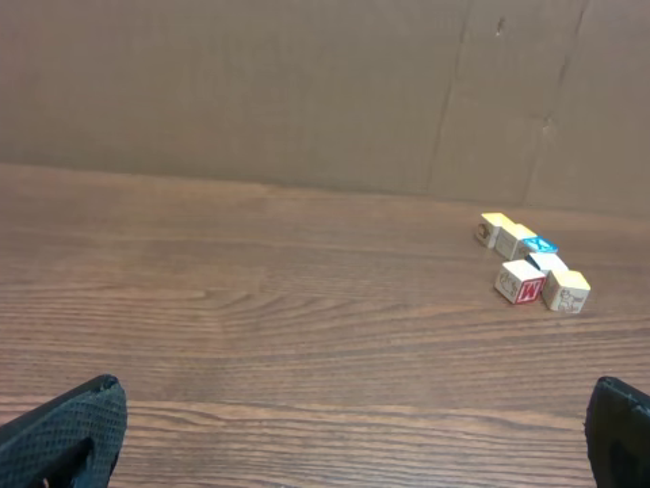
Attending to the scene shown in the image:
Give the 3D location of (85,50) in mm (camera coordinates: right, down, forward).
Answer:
(-291, -236, 551)

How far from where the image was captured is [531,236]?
47.7cm

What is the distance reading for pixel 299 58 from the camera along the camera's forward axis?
1.790 feet

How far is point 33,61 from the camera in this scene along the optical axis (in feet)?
1.84

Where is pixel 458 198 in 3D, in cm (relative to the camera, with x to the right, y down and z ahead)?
(19.5, -6.6, 63.2)

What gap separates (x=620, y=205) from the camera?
2.078 feet

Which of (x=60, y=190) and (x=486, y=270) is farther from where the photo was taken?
(x=60, y=190)

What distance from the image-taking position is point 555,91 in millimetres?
555

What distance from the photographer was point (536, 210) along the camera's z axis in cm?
62.2

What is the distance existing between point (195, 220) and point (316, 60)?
0.802 feet

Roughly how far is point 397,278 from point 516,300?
11.7 centimetres

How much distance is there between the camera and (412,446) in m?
0.28

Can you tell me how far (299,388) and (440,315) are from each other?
15.3 centimetres

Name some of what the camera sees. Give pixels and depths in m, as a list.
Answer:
- brown cardboard wall [253, 94]: 0.568 m

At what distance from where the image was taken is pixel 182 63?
0.55m

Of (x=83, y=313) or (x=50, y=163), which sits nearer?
(x=83, y=313)

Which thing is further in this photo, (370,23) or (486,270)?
(370,23)

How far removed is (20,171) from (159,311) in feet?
1.20
